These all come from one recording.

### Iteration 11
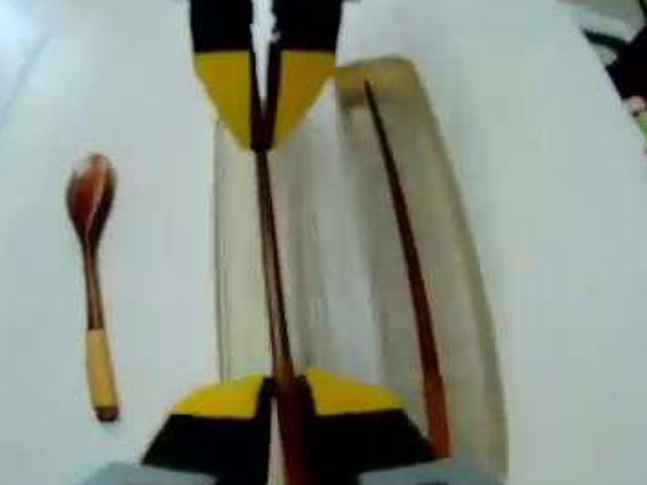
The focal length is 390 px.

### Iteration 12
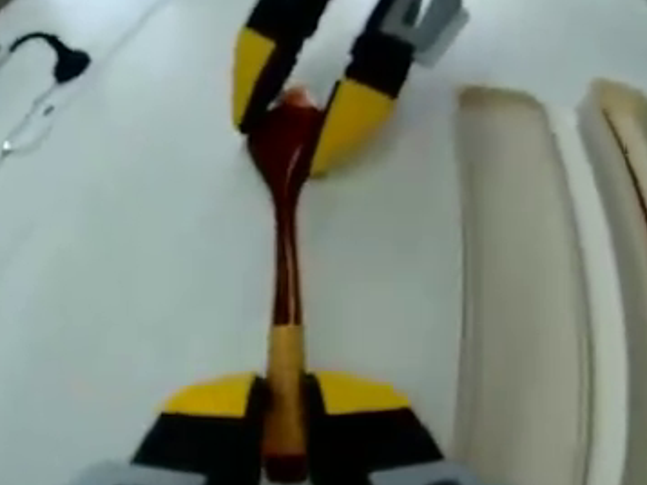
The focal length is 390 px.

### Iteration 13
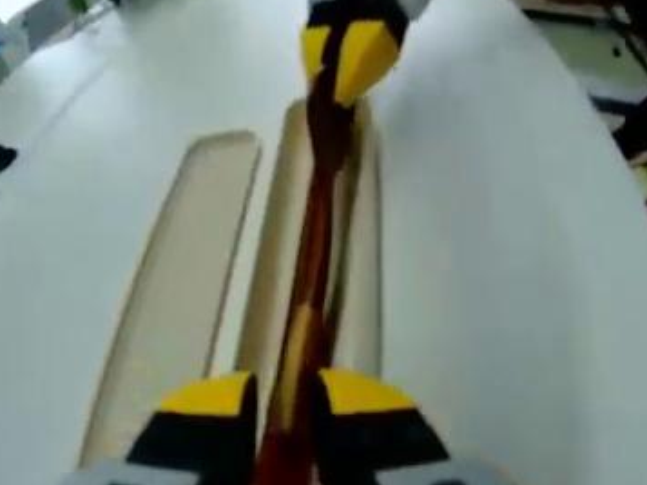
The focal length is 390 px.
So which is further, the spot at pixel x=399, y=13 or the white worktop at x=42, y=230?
white worktop at x=42, y=230
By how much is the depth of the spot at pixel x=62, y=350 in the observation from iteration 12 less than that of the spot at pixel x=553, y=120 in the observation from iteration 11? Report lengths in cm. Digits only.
7.2
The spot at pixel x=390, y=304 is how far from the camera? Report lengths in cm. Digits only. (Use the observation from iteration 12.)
13.7
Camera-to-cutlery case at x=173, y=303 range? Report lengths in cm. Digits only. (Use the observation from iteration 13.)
18.1
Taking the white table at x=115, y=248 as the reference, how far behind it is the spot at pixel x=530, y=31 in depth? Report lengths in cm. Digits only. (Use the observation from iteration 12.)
6.4
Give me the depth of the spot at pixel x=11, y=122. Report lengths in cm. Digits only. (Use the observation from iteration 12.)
22.6
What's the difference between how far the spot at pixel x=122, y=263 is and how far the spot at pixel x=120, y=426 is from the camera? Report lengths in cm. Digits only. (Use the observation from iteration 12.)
3.5
